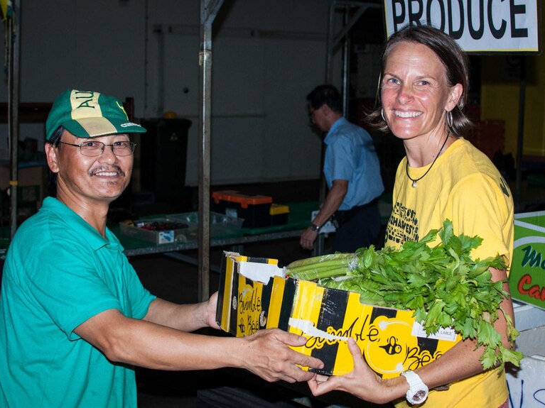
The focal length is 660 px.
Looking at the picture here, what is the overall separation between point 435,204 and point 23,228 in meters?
1.32

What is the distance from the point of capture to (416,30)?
220cm

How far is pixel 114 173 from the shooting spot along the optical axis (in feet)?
7.25

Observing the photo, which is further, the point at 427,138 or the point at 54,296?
the point at 427,138

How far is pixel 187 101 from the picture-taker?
45.0 feet

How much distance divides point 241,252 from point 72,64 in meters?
7.54

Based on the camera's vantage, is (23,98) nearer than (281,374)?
No

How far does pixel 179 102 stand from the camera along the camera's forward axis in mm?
13594

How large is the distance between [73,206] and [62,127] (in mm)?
265

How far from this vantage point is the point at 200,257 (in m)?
4.09

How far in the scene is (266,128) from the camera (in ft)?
49.6

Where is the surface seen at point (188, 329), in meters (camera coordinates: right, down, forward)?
(-0.32, 0.48, 2.50)

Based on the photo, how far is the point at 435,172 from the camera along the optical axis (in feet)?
7.16

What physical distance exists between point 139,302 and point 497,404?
1313 mm

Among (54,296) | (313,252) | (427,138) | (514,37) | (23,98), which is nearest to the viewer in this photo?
(54,296)

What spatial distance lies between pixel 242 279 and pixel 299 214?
4901 mm

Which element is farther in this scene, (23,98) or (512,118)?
(512,118)

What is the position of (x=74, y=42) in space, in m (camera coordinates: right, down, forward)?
(-3.73, -3.04, 12.38)

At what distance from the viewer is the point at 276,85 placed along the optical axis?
594 inches

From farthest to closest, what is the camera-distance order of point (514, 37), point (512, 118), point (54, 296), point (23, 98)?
point (512, 118) → point (23, 98) → point (514, 37) → point (54, 296)

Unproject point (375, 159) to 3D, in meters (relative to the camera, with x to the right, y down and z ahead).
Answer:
(0.97, -0.42, 6.18)

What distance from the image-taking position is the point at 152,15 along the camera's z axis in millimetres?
13116

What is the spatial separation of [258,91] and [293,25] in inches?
70.7
